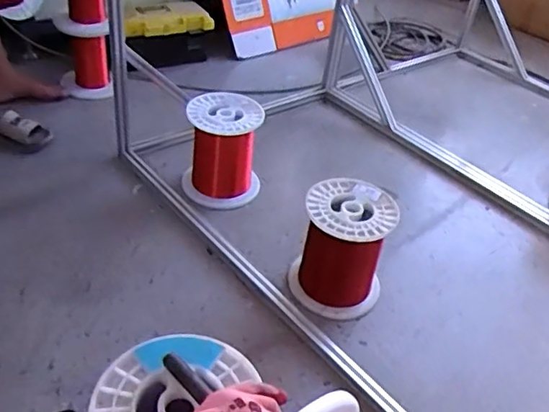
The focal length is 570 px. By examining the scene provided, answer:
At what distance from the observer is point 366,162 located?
1.799 meters

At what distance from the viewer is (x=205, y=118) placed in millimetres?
1393

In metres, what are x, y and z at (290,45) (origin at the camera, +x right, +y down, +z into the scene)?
(0.065, -0.645, 2.282)

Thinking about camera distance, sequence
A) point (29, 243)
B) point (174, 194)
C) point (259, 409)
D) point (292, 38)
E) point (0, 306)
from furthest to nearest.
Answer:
point (292, 38)
point (174, 194)
point (29, 243)
point (0, 306)
point (259, 409)

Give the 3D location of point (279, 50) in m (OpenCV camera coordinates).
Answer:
(0.019, -0.621, 2.267)

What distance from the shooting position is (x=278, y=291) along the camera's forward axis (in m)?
1.268

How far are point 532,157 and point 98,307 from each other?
1384 mm

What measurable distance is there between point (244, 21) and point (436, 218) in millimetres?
1102

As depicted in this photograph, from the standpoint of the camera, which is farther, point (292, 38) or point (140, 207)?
point (292, 38)

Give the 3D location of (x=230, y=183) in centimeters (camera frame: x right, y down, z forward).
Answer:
(-11.3, -5.8, 145.9)

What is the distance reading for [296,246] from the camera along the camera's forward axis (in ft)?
4.664

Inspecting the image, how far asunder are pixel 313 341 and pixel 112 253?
19.89 inches

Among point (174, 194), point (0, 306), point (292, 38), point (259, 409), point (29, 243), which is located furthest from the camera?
point (292, 38)

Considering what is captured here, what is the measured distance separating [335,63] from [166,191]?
0.863 meters

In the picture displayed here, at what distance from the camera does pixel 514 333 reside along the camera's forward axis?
128.2 centimetres

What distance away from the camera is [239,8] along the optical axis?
2.128m

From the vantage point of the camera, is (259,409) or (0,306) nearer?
(259,409)

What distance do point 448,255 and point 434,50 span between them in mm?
1261

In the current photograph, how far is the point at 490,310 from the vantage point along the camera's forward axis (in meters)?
1.325

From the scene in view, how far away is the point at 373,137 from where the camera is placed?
186.4cm

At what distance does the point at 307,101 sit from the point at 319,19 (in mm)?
501

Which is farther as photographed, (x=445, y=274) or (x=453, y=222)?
(x=453, y=222)

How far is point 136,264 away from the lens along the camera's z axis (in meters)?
1.272
